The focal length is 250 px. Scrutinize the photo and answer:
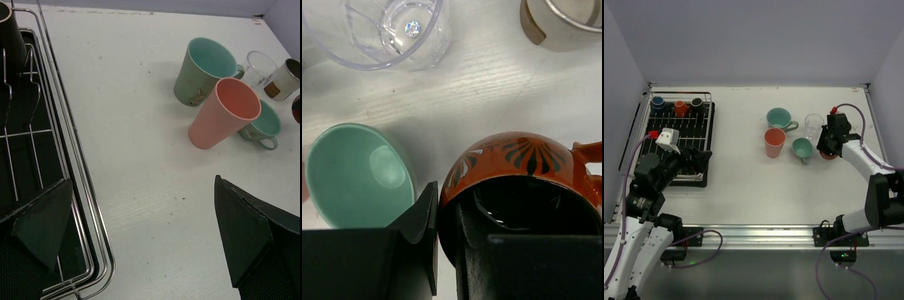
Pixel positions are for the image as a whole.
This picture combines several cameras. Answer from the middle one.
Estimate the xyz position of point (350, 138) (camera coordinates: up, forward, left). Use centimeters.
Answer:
(0.9, 19.7, 8.2)

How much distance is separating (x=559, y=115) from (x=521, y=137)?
0.112 meters

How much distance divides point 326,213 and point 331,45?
12.5cm

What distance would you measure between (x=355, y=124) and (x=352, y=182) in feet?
0.233

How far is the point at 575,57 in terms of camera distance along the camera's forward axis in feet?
0.663

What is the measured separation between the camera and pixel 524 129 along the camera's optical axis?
21.7cm

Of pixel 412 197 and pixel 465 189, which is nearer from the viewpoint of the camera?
pixel 465 189

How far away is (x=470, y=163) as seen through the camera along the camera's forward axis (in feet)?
0.365

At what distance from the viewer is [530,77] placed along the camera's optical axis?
209mm

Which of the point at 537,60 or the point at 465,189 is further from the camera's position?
the point at 537,60

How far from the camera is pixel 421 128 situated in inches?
9.02

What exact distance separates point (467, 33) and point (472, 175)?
0.152 metres

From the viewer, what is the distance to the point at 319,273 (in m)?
0.030

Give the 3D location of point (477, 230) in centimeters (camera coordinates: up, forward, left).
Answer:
(-2.5, 7.7, -0.8)

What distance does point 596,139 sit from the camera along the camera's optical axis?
0.210 metres

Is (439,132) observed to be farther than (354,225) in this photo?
Yes

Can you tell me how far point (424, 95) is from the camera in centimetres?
22.3
